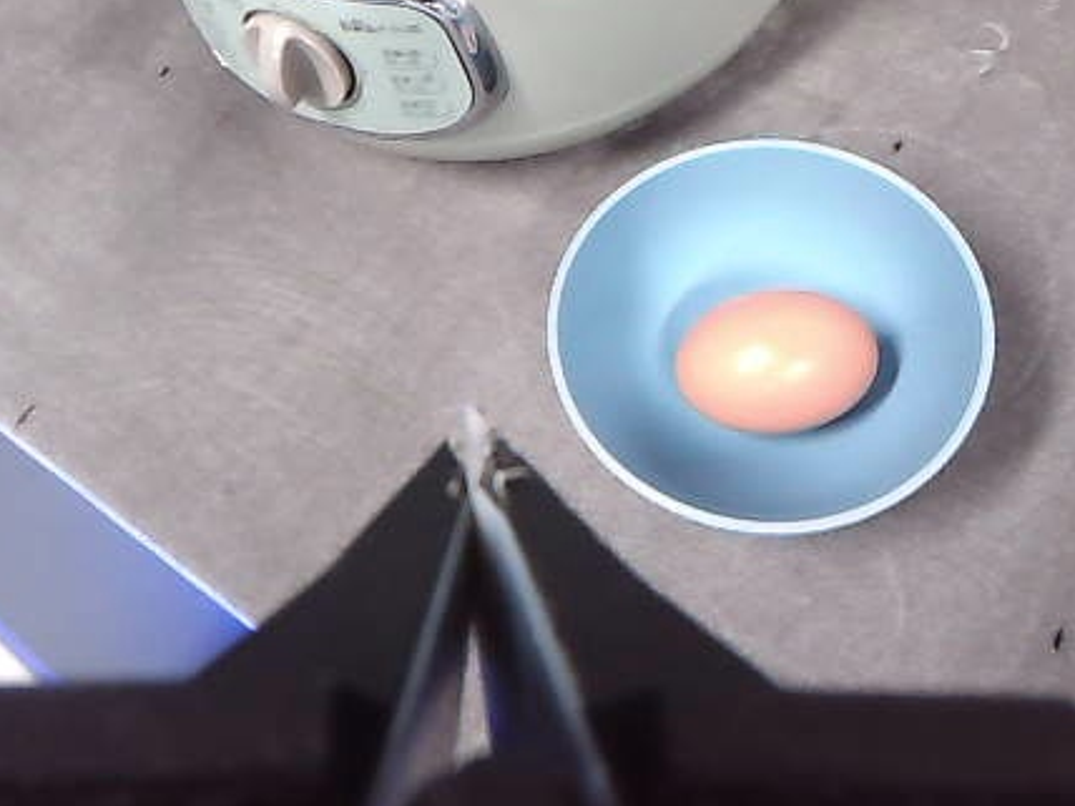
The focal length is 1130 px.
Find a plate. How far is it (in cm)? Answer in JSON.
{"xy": [621, 375], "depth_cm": 35.3}
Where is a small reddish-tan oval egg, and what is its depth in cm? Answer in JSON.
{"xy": [777, 360], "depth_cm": 33.2}
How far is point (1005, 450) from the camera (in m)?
0.341
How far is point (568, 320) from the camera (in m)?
0.338
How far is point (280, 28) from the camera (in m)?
0.350
